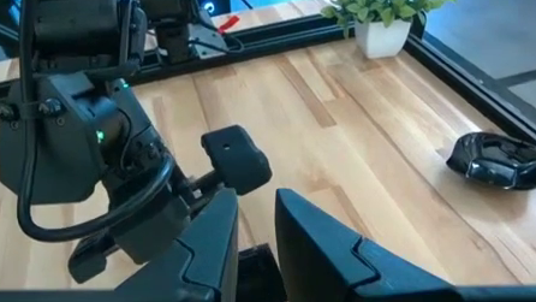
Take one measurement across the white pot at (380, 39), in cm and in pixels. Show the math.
Actual size ≈ 7.3 cm
Edge pixels: (357, 41), (406, 38)
Apparent size = √((406 - 357)² + (41 - 38)²) = 49 px
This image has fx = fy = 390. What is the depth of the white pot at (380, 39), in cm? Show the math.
Depth = focal length · actual size / apparent size = 390 · 7.3 / 49 = 58.1 cm
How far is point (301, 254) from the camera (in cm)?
8.3
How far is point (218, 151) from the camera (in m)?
0.330
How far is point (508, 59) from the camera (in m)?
2.031
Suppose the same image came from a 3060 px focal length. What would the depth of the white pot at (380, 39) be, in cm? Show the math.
Depth = focal length · actual size / apparent size = 3060 · 7.3 / 49 = 455.9 cm
